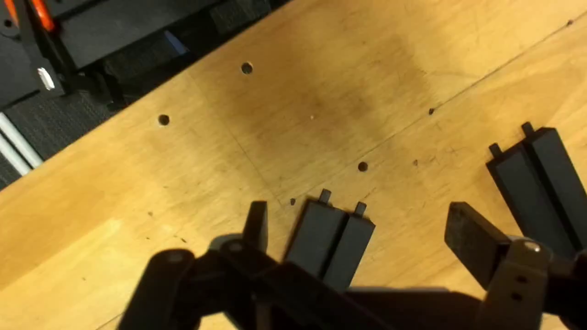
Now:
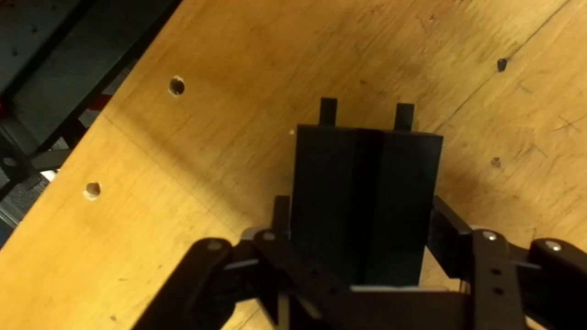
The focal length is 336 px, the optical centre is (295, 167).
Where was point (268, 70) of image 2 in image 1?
[308, 76]
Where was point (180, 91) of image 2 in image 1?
[248, 72]
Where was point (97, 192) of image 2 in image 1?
[165, 122]
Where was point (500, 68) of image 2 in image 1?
[429, 113]
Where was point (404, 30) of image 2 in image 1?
[389, 77]
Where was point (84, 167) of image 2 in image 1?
[162, 102]
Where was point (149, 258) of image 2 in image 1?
[192, 176]
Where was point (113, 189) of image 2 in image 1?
[180, 123]
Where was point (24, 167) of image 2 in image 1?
[70, 85]
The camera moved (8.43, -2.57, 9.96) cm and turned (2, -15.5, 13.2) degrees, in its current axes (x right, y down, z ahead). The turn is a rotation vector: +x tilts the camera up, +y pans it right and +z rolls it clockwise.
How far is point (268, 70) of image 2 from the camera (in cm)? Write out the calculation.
Match in image 1: (308, 76)
Lens distortion: small
With the camera's turn undone = (308, 76) rotated by (-2, 15.5, -13.2) degrees = (380, 74)
Parallax in x = 380 − 268 = 112 px
Pixels from centre = 380 − 295 = 85 px
Depth = (focal length × move right − pixels from centre × move ahead) ÷ parallax = (336 × 8.43 − 85 × 9.96) ÷ 112 = (2832.48 − 846.6) ÷ 112 = 1985.88 ÷ 112 = 17.7 cm
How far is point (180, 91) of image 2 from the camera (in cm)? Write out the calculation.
Match in image 1: (248, 72)
Lens distortion: small
With the camera's turn undone = (248, 72) rotated by (-2, 15.5, -13.2) degrees = (320, 88)
Parallax in x = 320 − 180 = 140 px
Pixels from centre = 320 − 295 = 25 px
Depth = (focal length × move right − pixels from centre × move ahead) ÷ parallax = (336 × 8.43 − 25 × 9.96) ÷ 140 = (2832.48 − 249) ÷ 140 = 2583.48 ÷ 140 = 18.5 cm
